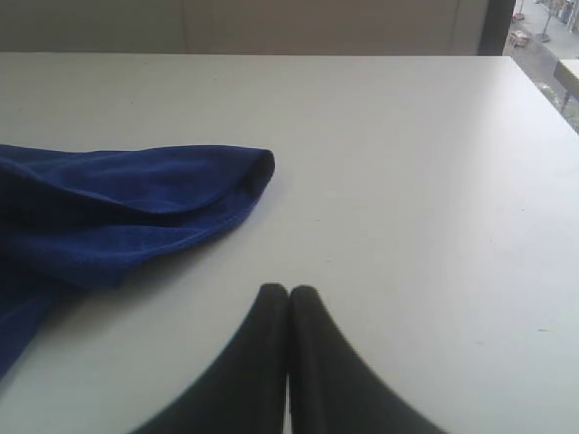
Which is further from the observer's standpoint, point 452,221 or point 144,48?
point 144,48

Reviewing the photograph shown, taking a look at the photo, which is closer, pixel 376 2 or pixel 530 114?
pixel 530 114

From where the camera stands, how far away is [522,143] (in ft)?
1.656

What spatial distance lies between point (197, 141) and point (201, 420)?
18.33 inches

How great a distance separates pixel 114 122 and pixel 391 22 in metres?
0.762

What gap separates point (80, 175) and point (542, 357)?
1.193ft

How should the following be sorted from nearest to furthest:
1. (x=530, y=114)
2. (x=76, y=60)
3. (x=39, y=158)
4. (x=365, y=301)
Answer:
(x=365, y=301)
(x=39, y=158)
(x=530, y=114)
(x=76, y=60)

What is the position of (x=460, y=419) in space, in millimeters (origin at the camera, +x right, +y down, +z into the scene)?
(91, 108, 269)

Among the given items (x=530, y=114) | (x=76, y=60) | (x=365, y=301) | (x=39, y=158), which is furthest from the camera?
(x=76, y=60)

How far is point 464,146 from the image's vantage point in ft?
1.644

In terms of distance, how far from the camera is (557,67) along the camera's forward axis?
73.1 cm

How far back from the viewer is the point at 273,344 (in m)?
0.089

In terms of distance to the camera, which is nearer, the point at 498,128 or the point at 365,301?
the point at 365,301

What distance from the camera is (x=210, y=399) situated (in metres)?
0.071

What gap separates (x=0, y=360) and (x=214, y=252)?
150 mm

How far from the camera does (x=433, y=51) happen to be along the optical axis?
1.155 meters

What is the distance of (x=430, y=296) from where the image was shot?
338mm

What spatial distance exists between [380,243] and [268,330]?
0.980ft

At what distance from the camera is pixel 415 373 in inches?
11.43

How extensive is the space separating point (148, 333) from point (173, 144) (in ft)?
0.805

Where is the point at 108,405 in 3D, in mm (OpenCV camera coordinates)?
(-99, 104, 274)

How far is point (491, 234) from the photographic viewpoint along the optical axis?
39.1 centimetres

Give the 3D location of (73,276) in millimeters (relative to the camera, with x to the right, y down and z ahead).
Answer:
(-139, 38, 318)
